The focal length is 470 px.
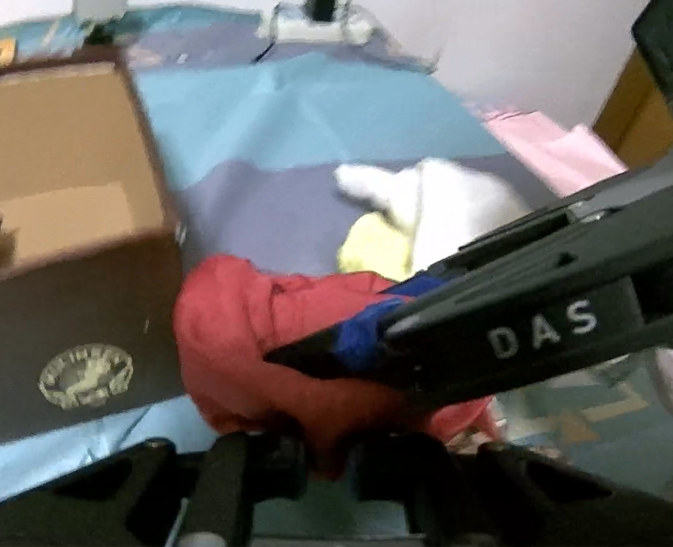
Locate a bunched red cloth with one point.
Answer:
(257, 344)

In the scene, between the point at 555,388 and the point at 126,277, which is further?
the point at 555,388

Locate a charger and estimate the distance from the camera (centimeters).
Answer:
[320, 14], 59.5 centimeters

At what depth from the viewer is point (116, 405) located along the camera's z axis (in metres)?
0.195

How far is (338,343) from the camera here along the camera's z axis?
114 mm

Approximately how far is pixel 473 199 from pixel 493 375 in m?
0.204

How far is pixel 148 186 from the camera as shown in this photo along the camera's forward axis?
208mm

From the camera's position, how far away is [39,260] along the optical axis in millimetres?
126

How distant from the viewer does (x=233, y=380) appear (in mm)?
124

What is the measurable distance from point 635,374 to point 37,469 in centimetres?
39.7

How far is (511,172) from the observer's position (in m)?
0.477

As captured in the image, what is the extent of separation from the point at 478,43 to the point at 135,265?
932 millimetres

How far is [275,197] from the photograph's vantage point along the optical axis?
0.347 m

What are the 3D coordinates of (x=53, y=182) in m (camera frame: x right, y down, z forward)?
(-0.210, -0.070, 0.296)

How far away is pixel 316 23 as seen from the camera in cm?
60.5

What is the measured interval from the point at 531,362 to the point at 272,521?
15.9cm

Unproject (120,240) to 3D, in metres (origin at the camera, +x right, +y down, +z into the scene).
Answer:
(-0.070, -0.011, 0.140)

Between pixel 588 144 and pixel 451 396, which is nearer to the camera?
pixel 451 396

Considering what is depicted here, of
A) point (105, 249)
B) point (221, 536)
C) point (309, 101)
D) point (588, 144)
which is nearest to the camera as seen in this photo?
point (221, 536)
